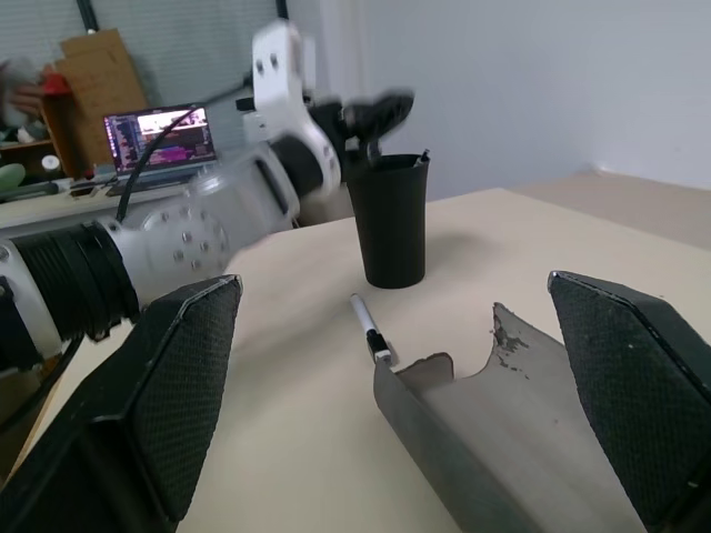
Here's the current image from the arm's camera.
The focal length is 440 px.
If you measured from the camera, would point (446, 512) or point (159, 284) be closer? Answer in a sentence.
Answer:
Point (446, 512) is the nearer one.
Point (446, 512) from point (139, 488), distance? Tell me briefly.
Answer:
approx 0.183 m
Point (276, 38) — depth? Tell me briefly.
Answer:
0.290 m, roughly.
